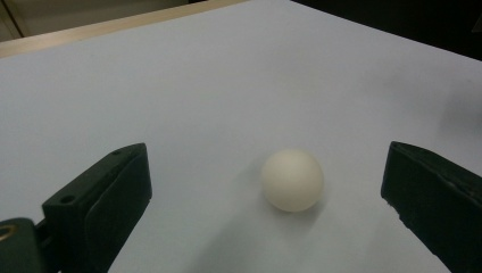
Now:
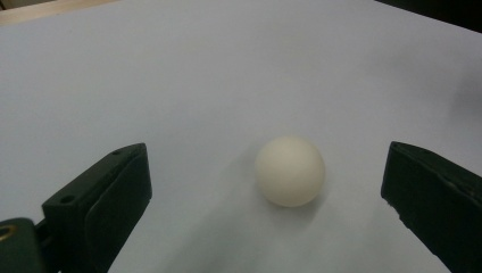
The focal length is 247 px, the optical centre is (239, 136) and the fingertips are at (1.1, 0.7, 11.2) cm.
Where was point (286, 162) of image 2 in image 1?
[289, 171]
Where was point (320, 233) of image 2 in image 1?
[320, 236]
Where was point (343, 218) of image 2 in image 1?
[343, 223]
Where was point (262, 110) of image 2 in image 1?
[265, 127]
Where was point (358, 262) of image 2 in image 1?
[357, 262]
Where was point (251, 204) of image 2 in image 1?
[257, 210]
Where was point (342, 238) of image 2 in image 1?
[342, 240]
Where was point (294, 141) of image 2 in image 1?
[296, 153]
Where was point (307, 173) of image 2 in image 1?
[309, 181]
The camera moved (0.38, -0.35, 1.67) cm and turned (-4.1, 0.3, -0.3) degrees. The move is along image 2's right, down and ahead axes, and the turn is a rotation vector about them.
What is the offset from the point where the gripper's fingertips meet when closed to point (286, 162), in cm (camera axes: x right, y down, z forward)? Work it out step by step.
Same point in image 1: (289, 171)
Lens distortion: small
Without the rotation = (289, 171) rotated by (4.1, -0.3, 0.3) degrees = (287, 153)
Parallax in y = 153 - 162 = -9 px, too small to triangulate
Estimated depth ≈ 12.2 cm
Right of the camera = (x - centre x) * depth / focal length = (286 - 239) * 12.2 / 247 = 2.3 cm
Down from the camera = (y - centre y) * depth / focal length = (162 - 136) * 12.2 / 247 = 1.3 cm
From the fingertips = (right, down, depth) - fingertips = (2.3, 1.3, 12.2) - (1.1, 0.7, 11.2) = (1.2, 0.6, 1.0) cm
If I closed now, would that point be between the fingertips? maybe
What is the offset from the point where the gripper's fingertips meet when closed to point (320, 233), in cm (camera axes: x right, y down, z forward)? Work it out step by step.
Same point in image 1: (320, 236)
Lens distortion: small
Without the rotation = (320, 236) rotated by (4.1, -0.3, 0.3) degrees = (316, 216)
Parallax in y = 216 - 233 = -17 px
Pixels from centre = 216 - 136 = 80 px
Depth = (focal length * move down - pixels from centre * move ahead) / parallax = (247 * (-0.35) - 80 * 1.67) / (-17) = (-86.45 - 133.6) / (-17) = -220.05 / (-17) = 12.9 cm
Right of the camera = (x - centre x) * depth / focal length = (320 - 239) * 12.9 / 247 = 4.2 cm
Down from the camera = (y - centre y) * depth / focal length = (233 - 136) * 12.9 / 247 = 5.1 cm
From the fingertips = (right, down, depth) - fingertips = (4.2, 5.1, 12.9) - (1.1, 0.7, 11.2) = (3.1, 4.4, 1.7) cm
If I closed now, would that point be between the fingertips? no
